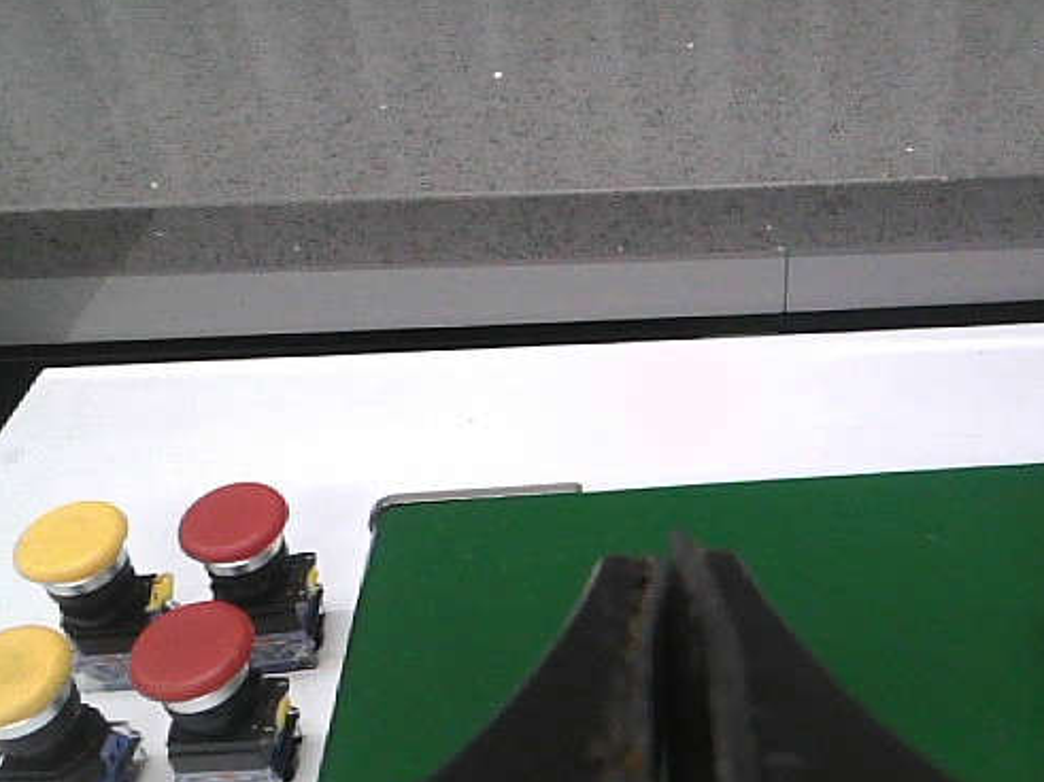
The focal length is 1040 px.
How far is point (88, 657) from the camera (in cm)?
39.7
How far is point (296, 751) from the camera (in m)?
0.38
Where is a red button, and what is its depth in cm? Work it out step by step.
Location: (237, 519)
Edge pixels: (181, 522), (283, 522)
Apparent size = 283 - 181 = 102 px
Actual size ≈ 3.6 cm
Distance from the camera = focal length * actual size / apparent size = 1040 * 3.6 / 102 = 36.7 cm
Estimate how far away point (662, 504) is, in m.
0.39
